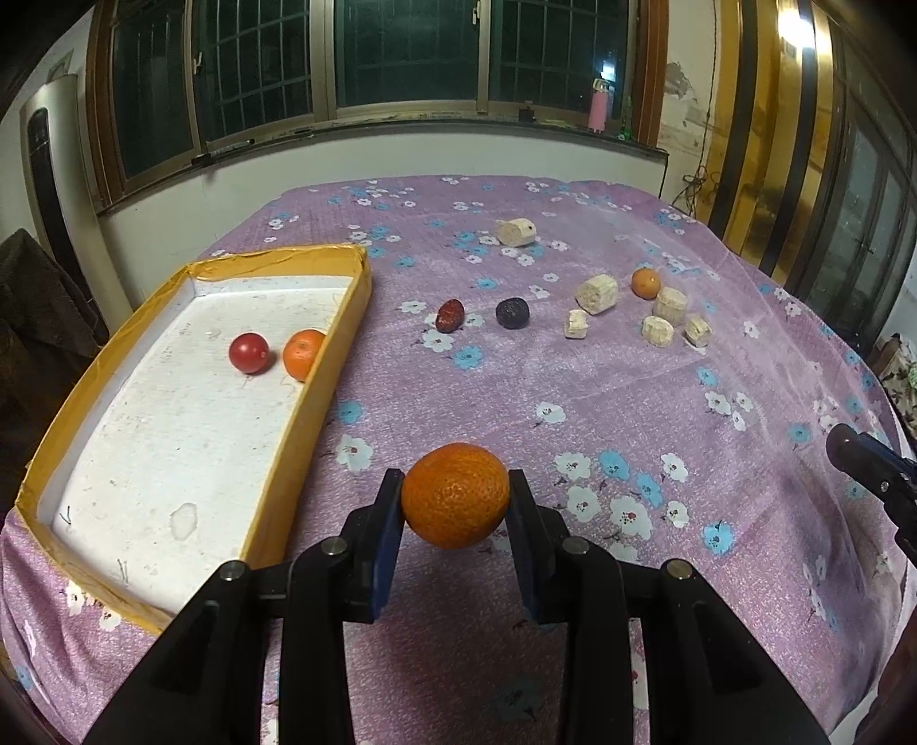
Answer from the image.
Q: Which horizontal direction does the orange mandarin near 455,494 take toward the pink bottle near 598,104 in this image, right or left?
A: right
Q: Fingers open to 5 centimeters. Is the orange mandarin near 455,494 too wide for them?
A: no
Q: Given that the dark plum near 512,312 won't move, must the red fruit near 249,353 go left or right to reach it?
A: right
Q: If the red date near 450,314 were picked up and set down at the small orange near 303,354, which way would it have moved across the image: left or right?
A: left
